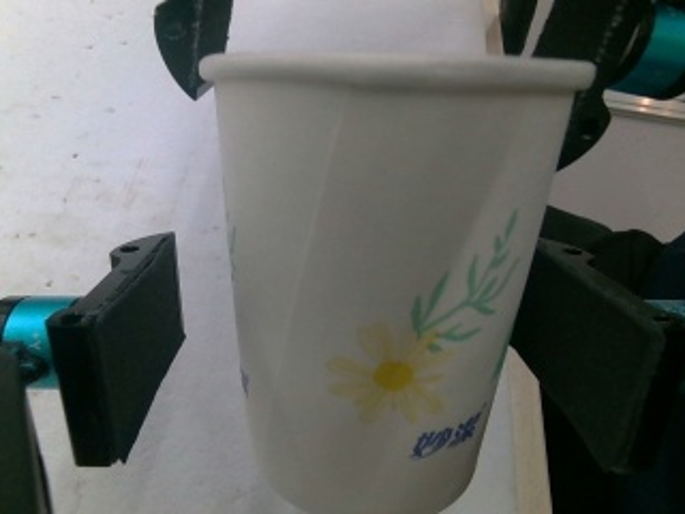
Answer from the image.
point (13, 210) distance from lens (millimeters) ... 195
viewer distance to point (521, 433) (millimeters) ... 166
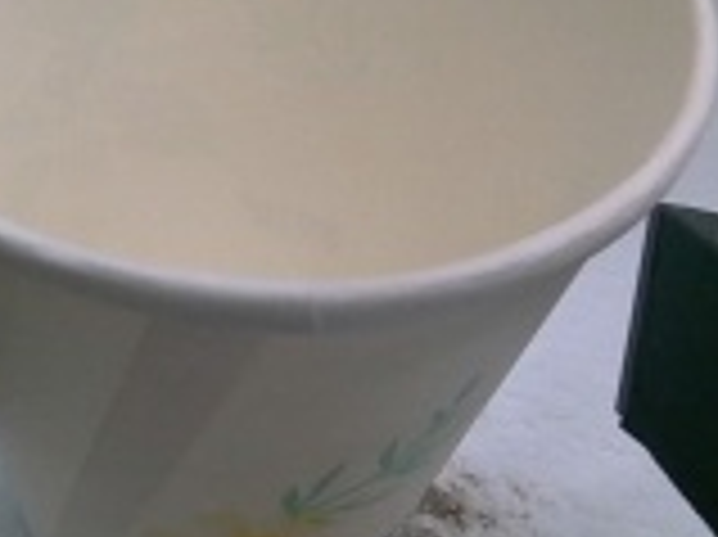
point (277, 47) distance from lens (millimeters) ... 107
viewer distance to point (526, 516) (millimeters) ... 142
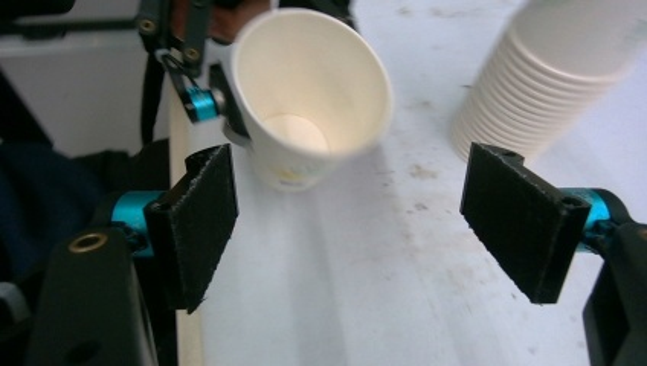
point (54, 52) distance from lens (millimeters) ... 1137
viewer distance to point (516, 113) (millimeters) ... 221
